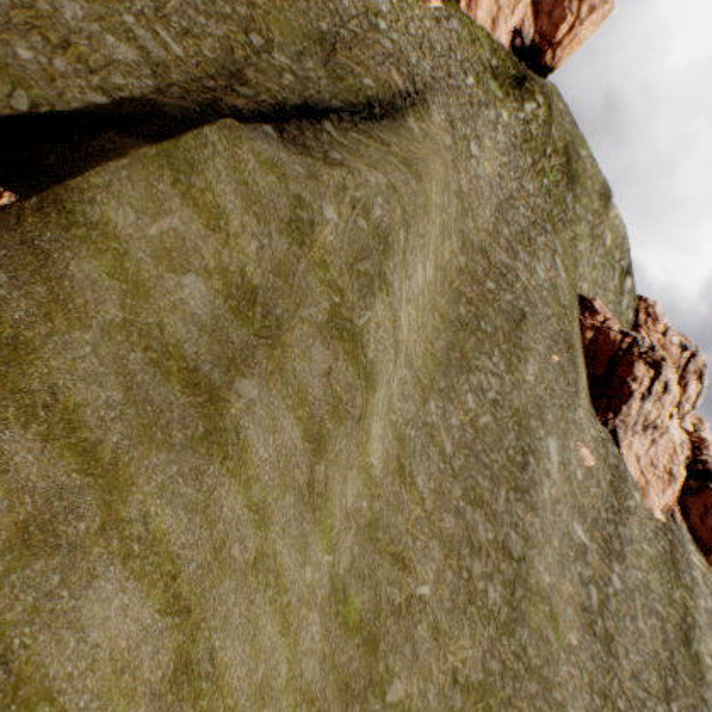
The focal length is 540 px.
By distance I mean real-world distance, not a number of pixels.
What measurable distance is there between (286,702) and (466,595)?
11031 mm

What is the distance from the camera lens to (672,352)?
218 ft

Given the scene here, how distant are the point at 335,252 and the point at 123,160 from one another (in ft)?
23.9

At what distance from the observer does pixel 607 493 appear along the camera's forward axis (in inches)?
1474

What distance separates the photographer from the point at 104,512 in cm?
932

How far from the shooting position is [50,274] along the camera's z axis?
35.3 ft

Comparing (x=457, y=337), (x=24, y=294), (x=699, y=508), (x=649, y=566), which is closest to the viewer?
(x=24, y=294)

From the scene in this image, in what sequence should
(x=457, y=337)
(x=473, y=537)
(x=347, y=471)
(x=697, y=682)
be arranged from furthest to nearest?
(x=697, y=682) → (x=457, y=337) → (x=473, y=537) → (x=347, y=471)

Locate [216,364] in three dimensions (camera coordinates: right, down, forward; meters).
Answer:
(-3.50, 0.25, 13.23)

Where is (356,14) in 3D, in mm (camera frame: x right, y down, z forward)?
(-338, -21505, 37616)

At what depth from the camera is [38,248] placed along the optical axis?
10871mm

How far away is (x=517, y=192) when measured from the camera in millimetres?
47290

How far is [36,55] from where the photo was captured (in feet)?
61.8

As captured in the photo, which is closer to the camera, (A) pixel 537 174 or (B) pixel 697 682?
(B) pixel 697 682

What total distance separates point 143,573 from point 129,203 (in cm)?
859

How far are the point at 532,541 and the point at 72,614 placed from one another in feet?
76.3

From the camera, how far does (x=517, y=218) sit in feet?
148

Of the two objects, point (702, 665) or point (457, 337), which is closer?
point (457, 337)

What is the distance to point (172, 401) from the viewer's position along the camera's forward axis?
1175 centimetres

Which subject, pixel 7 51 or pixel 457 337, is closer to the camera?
pixel 7 51

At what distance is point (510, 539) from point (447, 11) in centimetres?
4160

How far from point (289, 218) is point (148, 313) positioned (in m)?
6.32

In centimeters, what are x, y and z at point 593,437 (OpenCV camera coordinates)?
(1648, 602, 4041)
